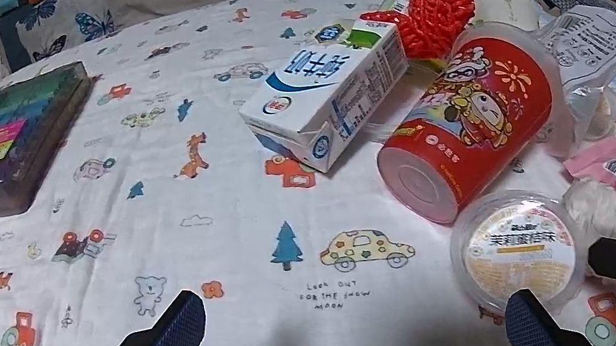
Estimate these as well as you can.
How wide is the red paper cup at pixel (495,92), for grasping purposes? approximately 6.3cm
Between the red paper cup at pixel (495,92) and the white milk carton at pixel (317,100), how far is it? approximately 10.2cm
